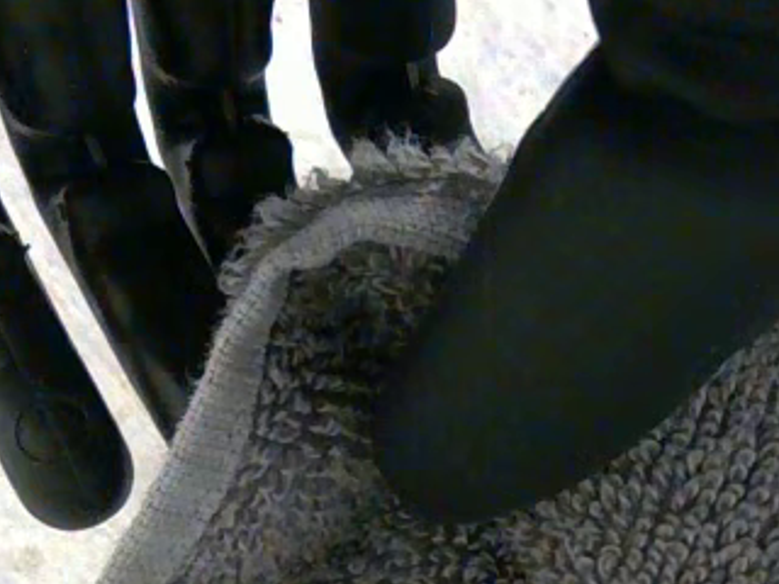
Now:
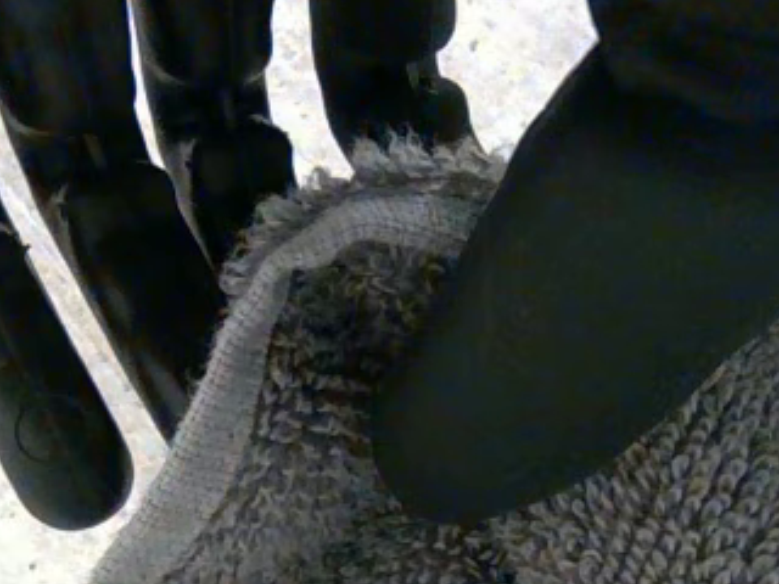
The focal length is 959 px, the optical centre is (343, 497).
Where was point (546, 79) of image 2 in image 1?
hidden
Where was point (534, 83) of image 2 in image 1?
hidden
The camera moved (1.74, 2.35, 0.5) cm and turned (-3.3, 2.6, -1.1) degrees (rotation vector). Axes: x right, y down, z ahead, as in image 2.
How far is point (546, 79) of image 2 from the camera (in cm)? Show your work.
Match in image 1: hidden, so can't triangulate
Estimated depth ≈ 81.1 cm
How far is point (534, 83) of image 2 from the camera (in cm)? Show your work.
Match in image 1: hidden, so can't triangulate
Estimated depth ≈ 80.7 cm
